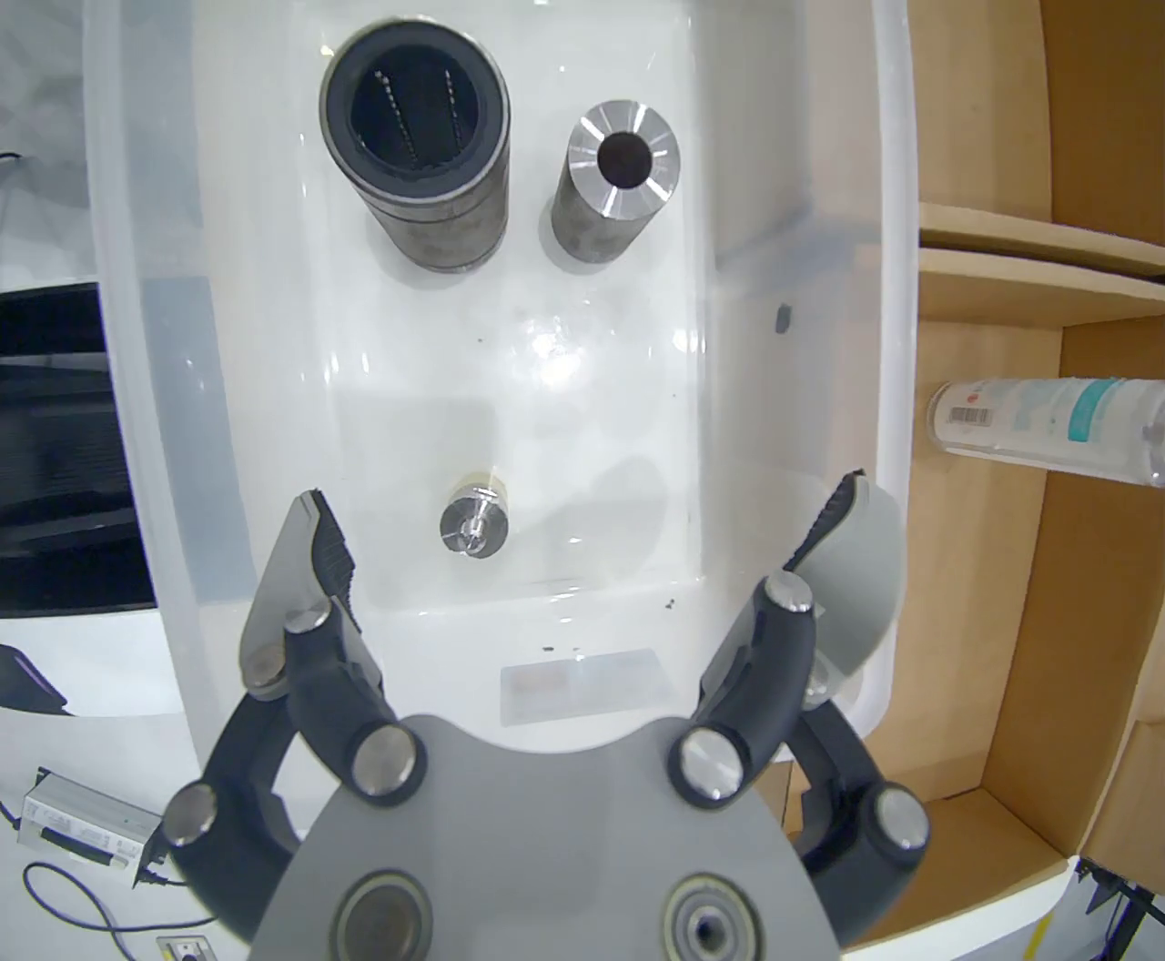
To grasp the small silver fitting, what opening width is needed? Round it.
roughly 2 centimetres

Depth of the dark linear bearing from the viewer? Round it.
roughly 15 centimetres

